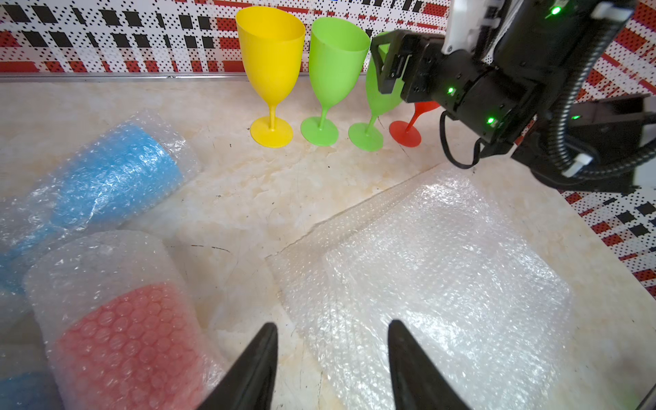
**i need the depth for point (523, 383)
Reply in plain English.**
It's about 11.5in away.

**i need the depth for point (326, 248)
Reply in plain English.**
It's about 13.0in away.

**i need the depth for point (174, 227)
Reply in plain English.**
It's about 11.8in away.

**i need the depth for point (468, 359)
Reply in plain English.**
It's about 11.3in away.

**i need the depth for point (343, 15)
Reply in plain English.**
It's about 20.5in away.

